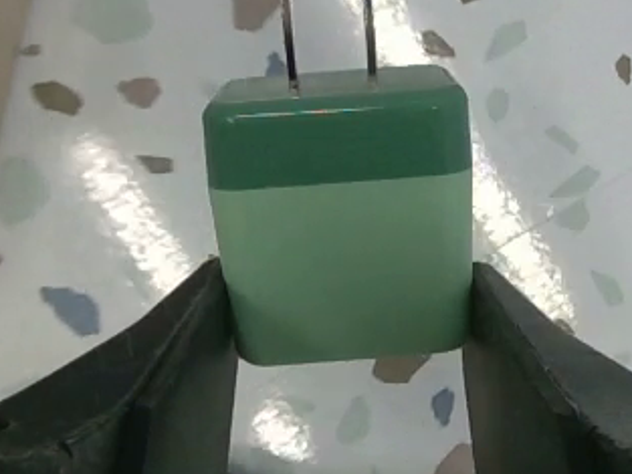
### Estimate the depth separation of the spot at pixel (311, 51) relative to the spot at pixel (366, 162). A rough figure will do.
10 cm

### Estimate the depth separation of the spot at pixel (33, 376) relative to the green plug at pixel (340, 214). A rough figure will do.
12 cm

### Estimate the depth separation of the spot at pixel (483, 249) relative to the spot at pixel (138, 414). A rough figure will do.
15 cm

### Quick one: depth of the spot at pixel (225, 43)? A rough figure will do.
22 cm

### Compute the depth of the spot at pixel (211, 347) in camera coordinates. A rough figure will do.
12 cm

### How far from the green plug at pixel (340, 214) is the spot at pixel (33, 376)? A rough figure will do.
16 cm

